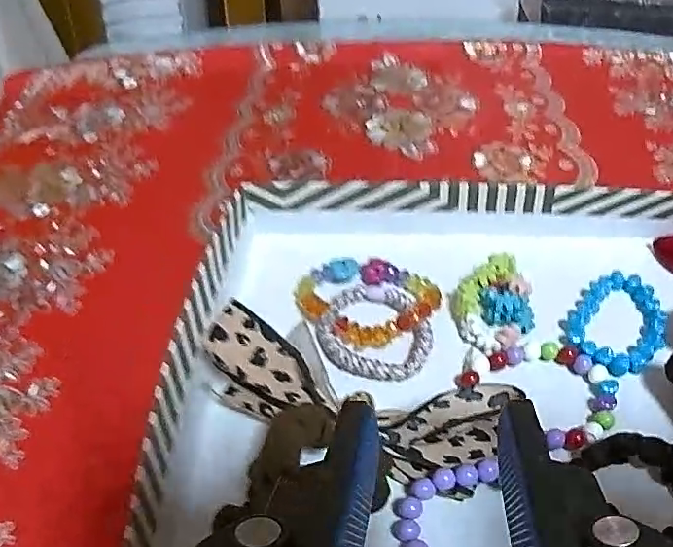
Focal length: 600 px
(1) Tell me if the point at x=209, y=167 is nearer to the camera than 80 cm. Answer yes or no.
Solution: yes
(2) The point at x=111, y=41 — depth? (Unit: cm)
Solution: 115.7 cm
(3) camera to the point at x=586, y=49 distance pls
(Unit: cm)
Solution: 54.6 cm
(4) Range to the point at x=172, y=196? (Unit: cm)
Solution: 41.0 cm
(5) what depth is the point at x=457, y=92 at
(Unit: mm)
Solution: 495 mm
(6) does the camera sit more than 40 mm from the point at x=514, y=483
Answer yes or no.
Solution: yes
